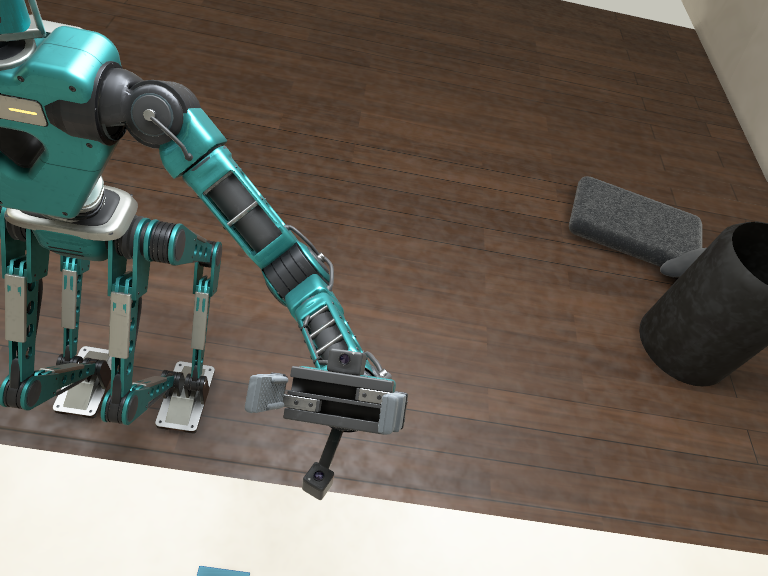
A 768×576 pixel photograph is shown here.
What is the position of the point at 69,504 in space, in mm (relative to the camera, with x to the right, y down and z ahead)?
(-441, 304, 809)

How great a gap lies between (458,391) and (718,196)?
68.91 inches

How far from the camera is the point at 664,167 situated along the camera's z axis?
2.77 meters

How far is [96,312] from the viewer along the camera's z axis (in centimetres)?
180.1

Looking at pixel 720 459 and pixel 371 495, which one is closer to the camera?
pixel 371 495

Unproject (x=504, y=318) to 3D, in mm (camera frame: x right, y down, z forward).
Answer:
(429, 109, 2056)

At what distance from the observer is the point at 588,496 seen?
5.604 ft

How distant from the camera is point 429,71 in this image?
9.601ft

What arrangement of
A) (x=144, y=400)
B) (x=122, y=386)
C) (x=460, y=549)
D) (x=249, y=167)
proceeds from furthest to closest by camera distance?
(x=249, y=167) > (x=144, y=400) > (x=122, y=386) > (x=460, y=549)

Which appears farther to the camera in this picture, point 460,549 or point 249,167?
point 249,167

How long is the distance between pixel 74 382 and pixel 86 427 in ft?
0.62

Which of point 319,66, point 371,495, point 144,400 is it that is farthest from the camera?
point 319,66

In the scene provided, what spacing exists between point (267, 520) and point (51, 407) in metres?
1.07

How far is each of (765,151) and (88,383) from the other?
316.2 centimetres

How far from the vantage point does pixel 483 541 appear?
0.87 metres

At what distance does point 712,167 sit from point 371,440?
7.403 feet

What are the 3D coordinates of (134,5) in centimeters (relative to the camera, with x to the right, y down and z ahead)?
(-122.8, -139.0, 284.1)

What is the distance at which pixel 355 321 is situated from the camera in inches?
76.46

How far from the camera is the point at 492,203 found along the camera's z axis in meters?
2.41

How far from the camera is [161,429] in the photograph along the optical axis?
1617 millimetres

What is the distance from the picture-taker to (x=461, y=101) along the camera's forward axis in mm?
2815

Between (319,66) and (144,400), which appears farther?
(319,66)

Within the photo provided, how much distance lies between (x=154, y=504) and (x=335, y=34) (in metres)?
2.70
